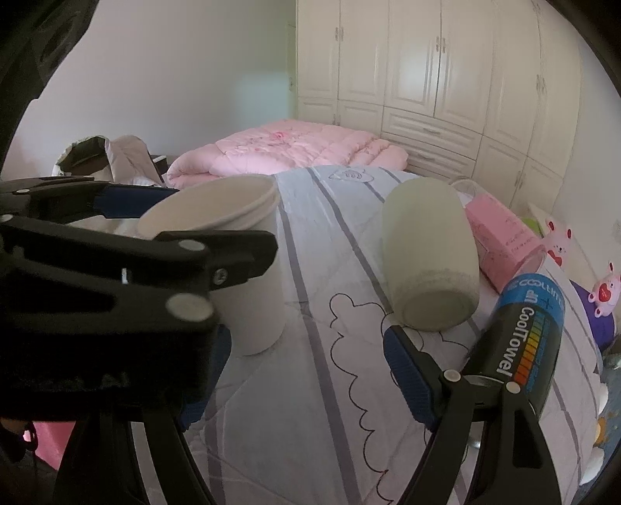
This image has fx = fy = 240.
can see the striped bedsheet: True
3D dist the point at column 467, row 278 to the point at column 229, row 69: 2.97 m
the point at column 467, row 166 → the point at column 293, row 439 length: 1.93 m
